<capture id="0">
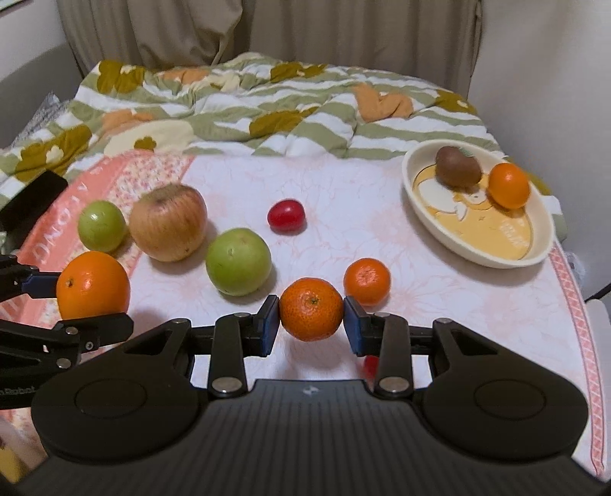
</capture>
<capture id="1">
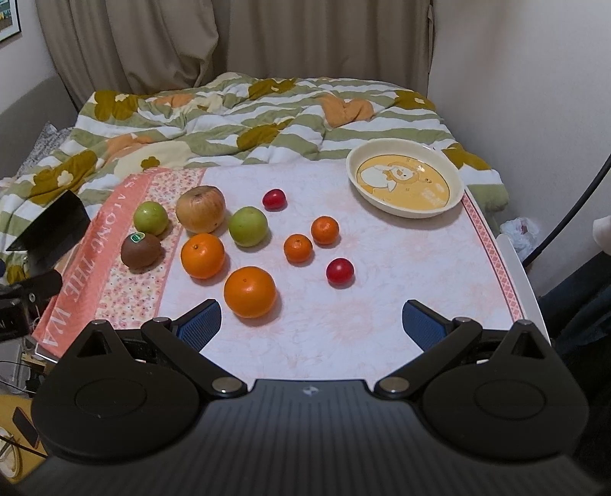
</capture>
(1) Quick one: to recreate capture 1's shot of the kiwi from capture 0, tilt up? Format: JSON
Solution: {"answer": "yes"}
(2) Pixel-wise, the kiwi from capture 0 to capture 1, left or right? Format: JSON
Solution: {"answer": "left"}
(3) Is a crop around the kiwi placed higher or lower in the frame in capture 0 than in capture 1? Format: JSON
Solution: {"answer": "higher"}
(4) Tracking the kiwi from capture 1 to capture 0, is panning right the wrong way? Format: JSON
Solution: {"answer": "no"}
